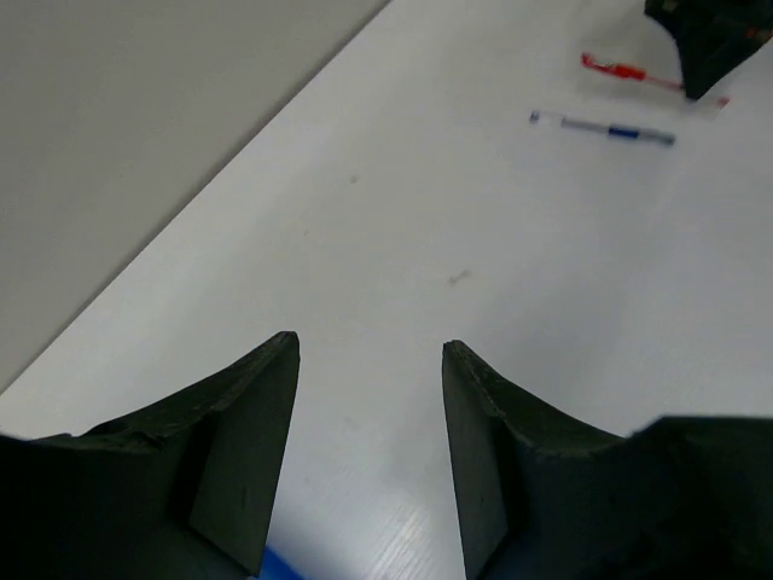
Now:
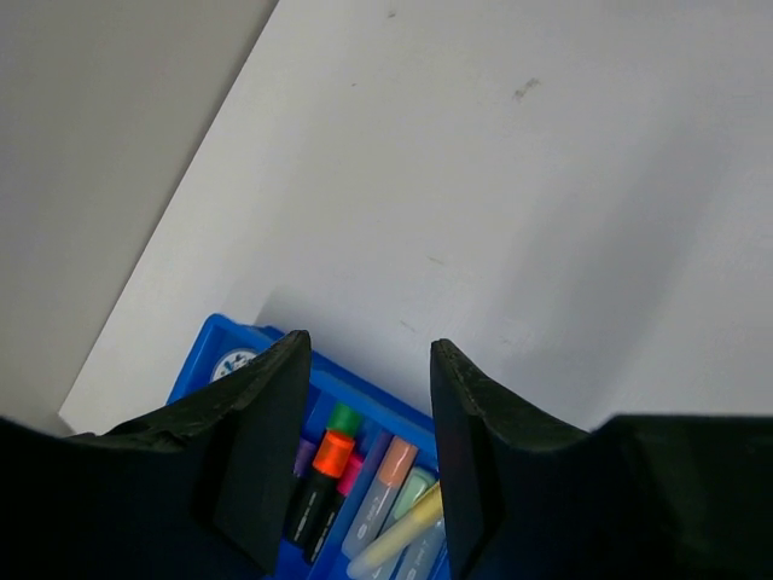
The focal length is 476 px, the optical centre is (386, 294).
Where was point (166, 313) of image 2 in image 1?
[61, 413]
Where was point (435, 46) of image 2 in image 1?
[390, 213]
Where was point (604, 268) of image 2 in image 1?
hidden
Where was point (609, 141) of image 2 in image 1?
[527, 339]
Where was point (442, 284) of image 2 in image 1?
[356, 444]
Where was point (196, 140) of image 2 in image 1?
[142, 241]
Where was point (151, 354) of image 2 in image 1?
hidden
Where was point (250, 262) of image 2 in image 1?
[167, 378]
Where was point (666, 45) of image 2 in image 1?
[583, 266]
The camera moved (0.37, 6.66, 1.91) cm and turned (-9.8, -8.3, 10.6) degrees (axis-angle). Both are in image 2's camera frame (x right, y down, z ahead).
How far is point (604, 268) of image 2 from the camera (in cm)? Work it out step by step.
In image 1: hidden, so can't triangulate
Depth by eye: about 38.4 cm
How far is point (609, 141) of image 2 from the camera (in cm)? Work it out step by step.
In image 1: (527, 339)
Lens distortion: small
Without the rotation = (527, 339) rotated by (9.8, 8.3, -10.6) degrees = (605, 223)
Shift in y = 223 - 141 = 82 px
Pixels from centre = 223 - 294 = -71 px
Depth = (focal length * move down - pixels from centre * move ahead) / shift = (476 * 6.66 - (-71) * 1.91) / 82 = (3170.16 - (-135.61)) / 82 = 3305.77 / 82 = 40.3 cm
